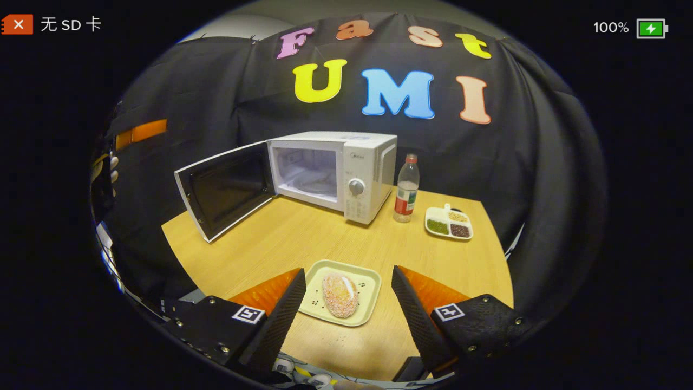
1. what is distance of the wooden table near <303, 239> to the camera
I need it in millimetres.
about 431 millimetres
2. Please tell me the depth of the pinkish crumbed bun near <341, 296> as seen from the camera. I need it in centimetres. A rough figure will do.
about 26 centimetres
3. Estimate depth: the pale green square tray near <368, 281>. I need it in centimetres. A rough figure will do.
about 31 centimetres
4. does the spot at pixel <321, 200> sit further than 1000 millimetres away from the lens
no
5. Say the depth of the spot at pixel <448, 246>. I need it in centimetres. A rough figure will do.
about 39 centimetres
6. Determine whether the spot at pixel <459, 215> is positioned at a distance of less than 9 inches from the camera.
no
